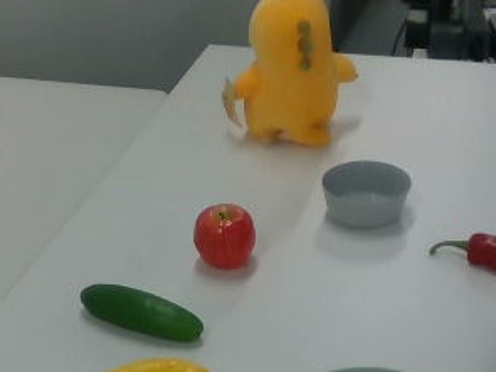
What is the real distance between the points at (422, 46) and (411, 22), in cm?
2.6
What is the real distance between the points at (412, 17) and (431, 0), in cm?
3.0
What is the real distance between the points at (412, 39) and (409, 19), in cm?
1.9
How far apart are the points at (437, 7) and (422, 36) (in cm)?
9.7
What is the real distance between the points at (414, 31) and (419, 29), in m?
0.005
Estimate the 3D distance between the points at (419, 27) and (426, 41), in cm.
1.6
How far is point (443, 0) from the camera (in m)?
1.008
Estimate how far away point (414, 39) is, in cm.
94.0
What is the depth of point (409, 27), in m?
0.936
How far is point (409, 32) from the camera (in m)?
0.939
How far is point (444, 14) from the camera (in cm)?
101.4
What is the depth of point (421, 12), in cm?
92.5
